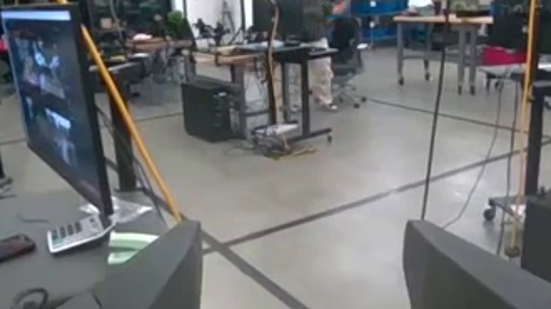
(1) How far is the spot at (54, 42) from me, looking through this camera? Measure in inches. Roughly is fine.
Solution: Its depth is about 39in.
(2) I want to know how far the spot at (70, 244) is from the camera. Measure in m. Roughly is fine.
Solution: I'd say 1.14m.
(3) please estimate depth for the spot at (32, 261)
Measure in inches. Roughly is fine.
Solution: Estimated at 44in.
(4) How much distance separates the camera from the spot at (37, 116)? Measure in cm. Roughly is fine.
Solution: About 121cm.
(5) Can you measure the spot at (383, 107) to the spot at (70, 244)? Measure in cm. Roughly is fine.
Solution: About 576cm apart.
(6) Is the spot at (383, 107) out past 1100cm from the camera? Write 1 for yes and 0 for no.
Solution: 0
